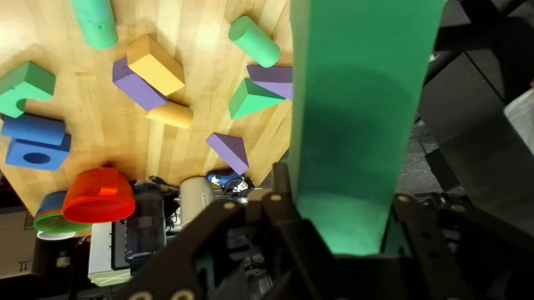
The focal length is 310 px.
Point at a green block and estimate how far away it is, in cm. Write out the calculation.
Location: (253, 98)
Endpoints: (246, 78), (258, 110)
Apparent size = √((258 − 246)² + (110 − 78)²) = 34 px
True size ≈ 5.8 cm
Distance from the camera = focal length × true size ÷ apparent size = 310 × 5.8 ÷ 34 = 52.9 cm
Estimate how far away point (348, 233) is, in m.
0.133
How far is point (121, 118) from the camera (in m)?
0.541
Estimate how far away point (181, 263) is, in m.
0.088
